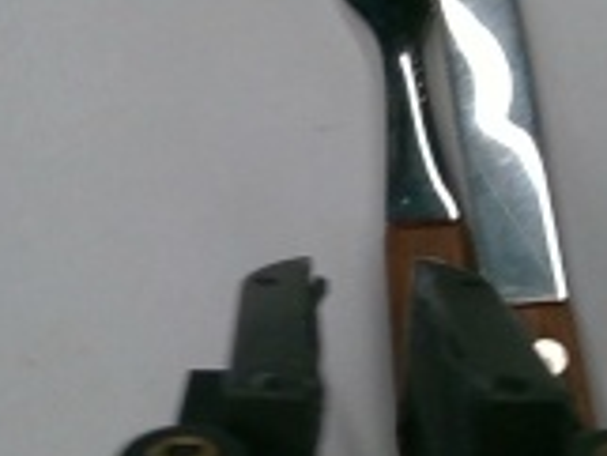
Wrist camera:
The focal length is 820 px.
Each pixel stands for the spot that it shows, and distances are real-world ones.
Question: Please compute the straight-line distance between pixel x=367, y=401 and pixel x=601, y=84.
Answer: 7.2 cm

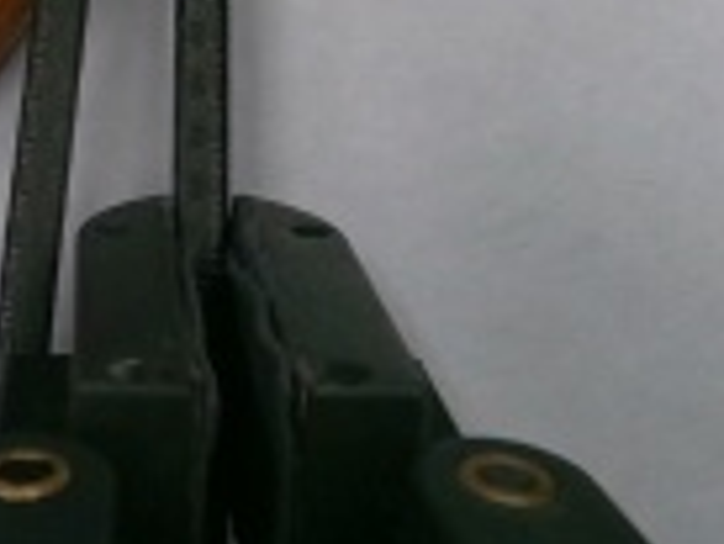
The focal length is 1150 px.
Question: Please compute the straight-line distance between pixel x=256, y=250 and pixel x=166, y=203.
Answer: 1.0 cm

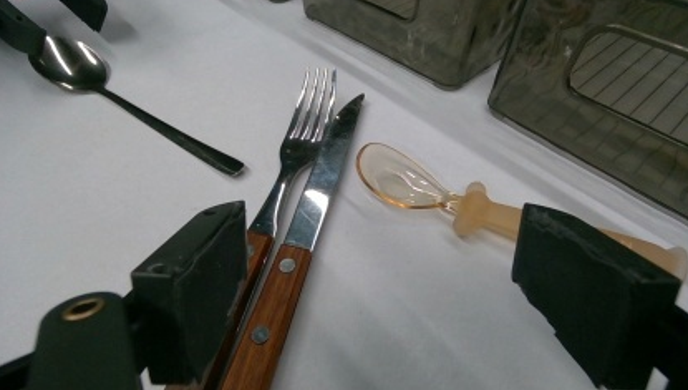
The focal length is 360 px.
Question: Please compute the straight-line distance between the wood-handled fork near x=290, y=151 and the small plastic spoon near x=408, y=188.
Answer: 6.3 cm

